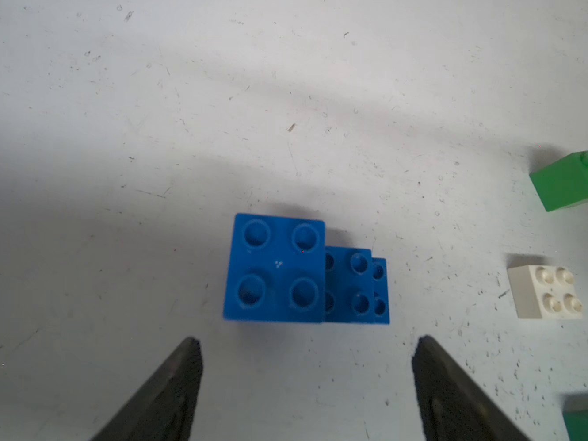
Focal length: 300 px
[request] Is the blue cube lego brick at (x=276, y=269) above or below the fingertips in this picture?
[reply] In the picture, the blue cube lego brick at (x=276, y=269) is above the fingertips.
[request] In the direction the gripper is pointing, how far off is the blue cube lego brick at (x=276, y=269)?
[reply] The remaining forward travel before the fingers are even with the blue cube lego brick at (x=276, y=269) is 10 mm.
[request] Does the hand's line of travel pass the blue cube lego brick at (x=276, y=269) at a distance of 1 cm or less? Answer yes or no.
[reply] No
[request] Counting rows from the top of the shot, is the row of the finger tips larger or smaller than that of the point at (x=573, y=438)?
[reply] The row number is smaller for the finger tips.
